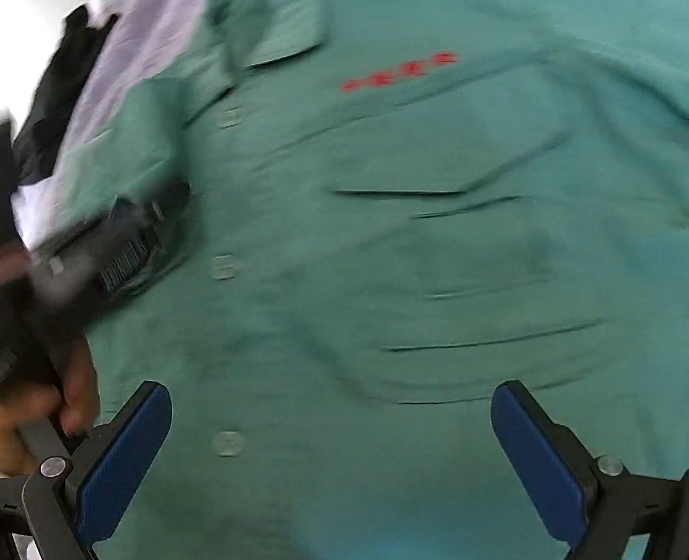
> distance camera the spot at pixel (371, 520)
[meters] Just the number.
0.169
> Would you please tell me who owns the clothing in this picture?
I'm sorry, but I can't tell from the photo who owns it.
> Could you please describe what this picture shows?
A green button-up shirt with red markings above its chest pocket lies spread out beneath two dark gripper fingers with blue pads, while a hand holding a black device is visible at the left.
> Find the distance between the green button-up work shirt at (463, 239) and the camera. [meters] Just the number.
0.185
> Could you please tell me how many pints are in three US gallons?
There are 24 US pints in three US gallons.
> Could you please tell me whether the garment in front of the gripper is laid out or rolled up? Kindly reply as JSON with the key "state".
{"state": "laid out"}
